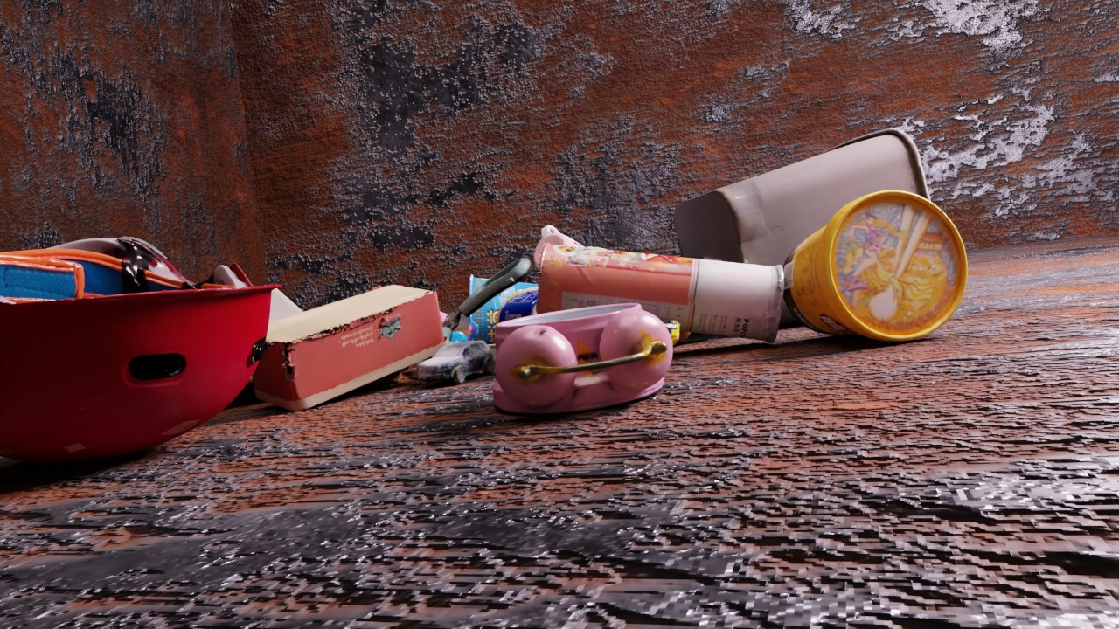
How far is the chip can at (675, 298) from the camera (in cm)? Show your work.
Edges: (539, 278), (782, 304)
Physical size parallel to the image plane ~ 22.3 cm
Apparent size = sqrt((782 - 539)**2 + (304 - 278)**2) = 244 px
Focal length ~ 800 px
Depth = focal length * physical size / apparent size = 800 * 22.3 / 244 = 73.1 cm
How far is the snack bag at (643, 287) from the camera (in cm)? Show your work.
Edges: (573, 282), (693, 294)
Physical size parallel to the image plane ~ 14.1 cm
Apparent size = sqrt((693 - 573)**2 + (294 - 282)**2) = 121 px
Depth = focal length * physical size / apparent size = 800 * 14.1 / 121 = 93.2 cm
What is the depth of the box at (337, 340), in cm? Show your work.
Edges: (252, 380), (446, 315)
Physical size parallel to the image plane ~ 18.4 cm
Apparent size = sqrt((446 - 252)**2 + (380 - 315)**2) = 205 px
Depth = focal length * physical size / apparent size = 800 * 18.4 / 205 = 71.8 cm
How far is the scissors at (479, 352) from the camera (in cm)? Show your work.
Edges: (521, 257), (447, 380)
Physical size parallel to the image plane ~ 15.2 cm
Apparent size = sqrt((521 - 447)**2 + (380 - 257)**2) = 144 px
Depth = focal length * physical size / apparent size = 800 * 15.2 / 144 = 84.4 cm
